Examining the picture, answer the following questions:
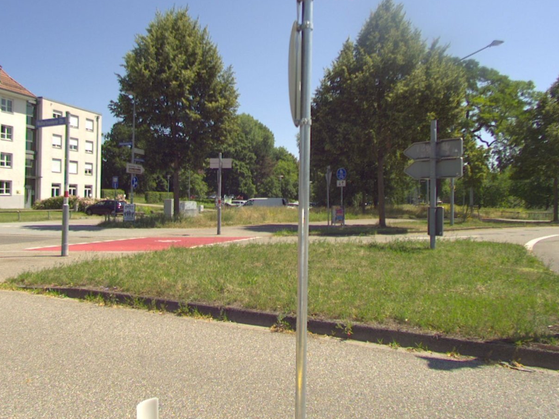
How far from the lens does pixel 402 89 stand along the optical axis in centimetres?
2188

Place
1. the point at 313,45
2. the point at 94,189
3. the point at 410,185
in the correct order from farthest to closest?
the point at 94,189
the point at 410,185
the point at 313,45

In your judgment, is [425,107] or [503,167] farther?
[503,167]

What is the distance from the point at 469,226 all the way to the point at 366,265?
20.3 metres

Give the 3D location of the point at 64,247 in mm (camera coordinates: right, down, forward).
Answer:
(-6577, 1134, 13535)

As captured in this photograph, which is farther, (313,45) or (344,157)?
(344,157)

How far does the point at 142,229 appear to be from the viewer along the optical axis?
22722mm

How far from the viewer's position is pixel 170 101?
23.1 metres

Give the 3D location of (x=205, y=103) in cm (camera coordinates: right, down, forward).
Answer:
(-410, -568, 2495)

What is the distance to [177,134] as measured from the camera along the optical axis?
2581 centimetres

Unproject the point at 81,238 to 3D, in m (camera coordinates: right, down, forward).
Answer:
(-7.88, 1.16, 17.64)

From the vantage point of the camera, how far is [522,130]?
38.0m

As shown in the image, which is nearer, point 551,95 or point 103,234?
point 103,234

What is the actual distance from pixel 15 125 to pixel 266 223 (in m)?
32.1

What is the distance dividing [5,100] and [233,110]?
3053 cm

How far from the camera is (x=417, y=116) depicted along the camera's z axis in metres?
23.6

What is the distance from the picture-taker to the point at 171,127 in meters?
25.5

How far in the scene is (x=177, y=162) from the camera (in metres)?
26.5

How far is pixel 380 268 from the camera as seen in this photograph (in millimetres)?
8939

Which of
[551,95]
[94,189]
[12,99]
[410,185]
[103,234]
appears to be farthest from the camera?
[94,189]

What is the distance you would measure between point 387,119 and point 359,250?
12069mm

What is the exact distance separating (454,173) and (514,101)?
2882 cm

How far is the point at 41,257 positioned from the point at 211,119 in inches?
639
